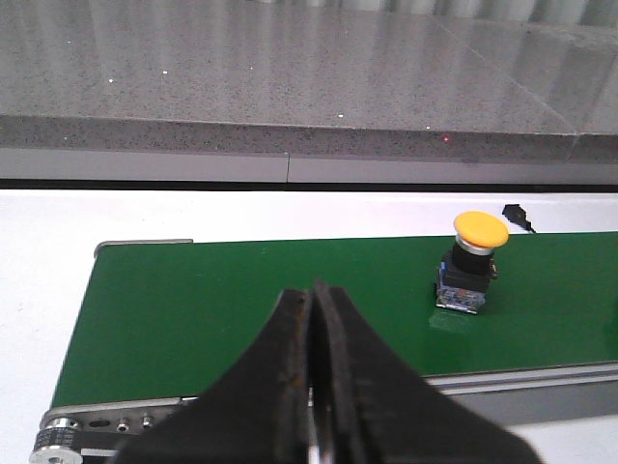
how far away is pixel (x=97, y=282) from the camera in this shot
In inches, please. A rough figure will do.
14 in
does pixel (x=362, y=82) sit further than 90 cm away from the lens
No
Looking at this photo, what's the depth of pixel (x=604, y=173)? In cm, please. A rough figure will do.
68 cm
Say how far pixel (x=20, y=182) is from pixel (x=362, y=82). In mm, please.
471 mm
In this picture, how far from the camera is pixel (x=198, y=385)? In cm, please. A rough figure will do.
30 cm
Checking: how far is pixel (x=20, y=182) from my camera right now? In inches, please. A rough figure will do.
23 in
